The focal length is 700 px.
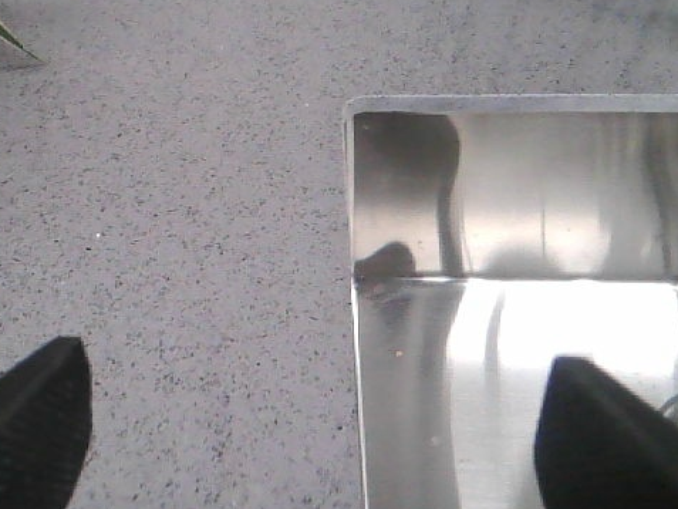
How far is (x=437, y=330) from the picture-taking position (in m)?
0.595

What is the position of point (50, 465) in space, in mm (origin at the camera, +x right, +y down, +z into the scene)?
(-40, 29, 98)

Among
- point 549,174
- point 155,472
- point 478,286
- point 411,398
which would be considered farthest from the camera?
point 478,286

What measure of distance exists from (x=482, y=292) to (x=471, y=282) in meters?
0.012

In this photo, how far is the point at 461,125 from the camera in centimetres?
46.2

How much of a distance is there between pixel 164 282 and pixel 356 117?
0.171m

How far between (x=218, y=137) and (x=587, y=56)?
26.7 cm

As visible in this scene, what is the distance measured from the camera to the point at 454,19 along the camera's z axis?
518mm

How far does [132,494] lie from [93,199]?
0.561 ft

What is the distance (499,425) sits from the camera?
553 mm

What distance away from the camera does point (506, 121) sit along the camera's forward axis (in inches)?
18.26

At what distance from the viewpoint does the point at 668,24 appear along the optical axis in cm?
52.5

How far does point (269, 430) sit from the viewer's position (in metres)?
0.328

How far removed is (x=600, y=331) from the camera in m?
0.609

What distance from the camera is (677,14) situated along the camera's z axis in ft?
1.747

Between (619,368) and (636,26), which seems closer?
(636,26)

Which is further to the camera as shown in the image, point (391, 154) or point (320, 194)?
point (391, 154)

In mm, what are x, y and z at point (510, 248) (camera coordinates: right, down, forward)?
(143, -6, 602)

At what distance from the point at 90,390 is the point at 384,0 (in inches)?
18.70

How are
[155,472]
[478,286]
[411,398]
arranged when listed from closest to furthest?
[155,472]
[411,398]
[478,286]

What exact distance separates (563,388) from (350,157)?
0.339 m

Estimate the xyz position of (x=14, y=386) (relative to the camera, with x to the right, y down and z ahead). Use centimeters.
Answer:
(-4.3, 1.8, 9.3)

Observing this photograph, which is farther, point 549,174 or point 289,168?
point 549,174
